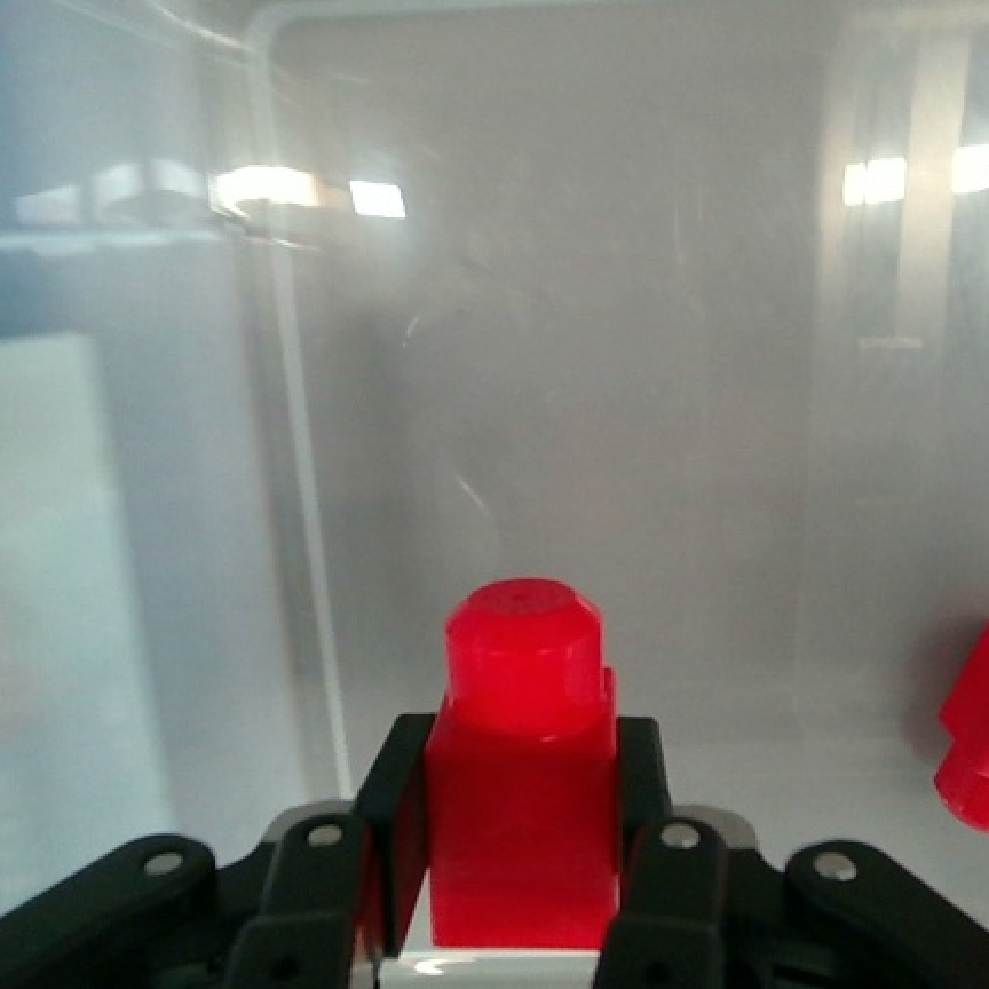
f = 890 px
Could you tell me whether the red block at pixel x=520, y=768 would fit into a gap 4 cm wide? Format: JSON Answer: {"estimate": true}
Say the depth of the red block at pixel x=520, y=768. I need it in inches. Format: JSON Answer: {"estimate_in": 5.4}
